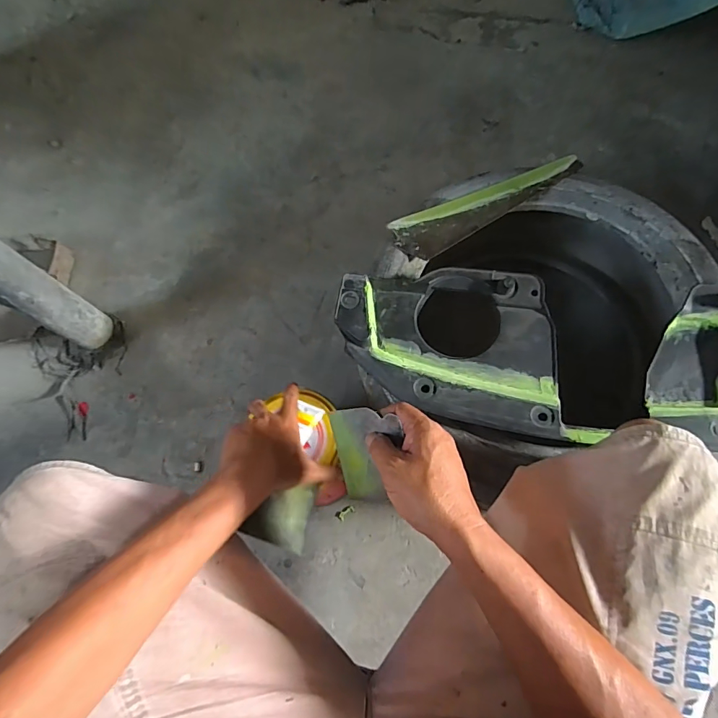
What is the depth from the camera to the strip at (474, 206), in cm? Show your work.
Opposite edges: (391, 236), (580, 165)
Physical span across the line of sight ≈ 33.3 cm
Span in the image = sqrt((580 - 391)^2 + (236 - 165)^2) = 202 px
Focal length ≈ 430 px
Depth = focal length * physical span / span in the image = 430 * 33.3 / 202 = 70.9 cm
